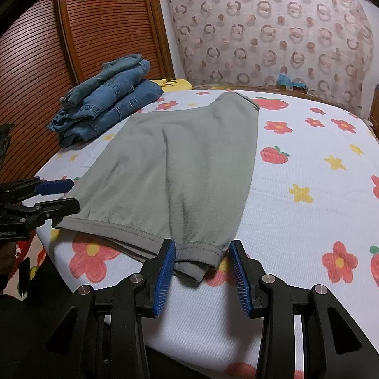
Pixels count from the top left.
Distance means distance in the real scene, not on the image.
Q: Distance between the spot at x=81, y=115 and the spot at x=114, y=55 please
A: 79.7 cm
Q: Distance between the spot at x=205, y=317 and the spot at x=271, y=220 please
A: 9.5 cm
Q: Distance between the spot at x=105, y=161 and the spot at x=294, y=147 please
A: 25.5 cm
Q: how far away is the spot at x=271, y=220 from the camera in this shot
A: 14.5 cm
Q: Okay, how far behind the spot at x=205, y=317 does the spot at x=114, y=55 sit?
A: 66.8 cm
Q: How far away from the viewer does the spot at x=105, y=161 sit?
A: 23.4 cm
Q: What is the distance between the camera and the spot at x=269, y=324?
A: 4.8 cm
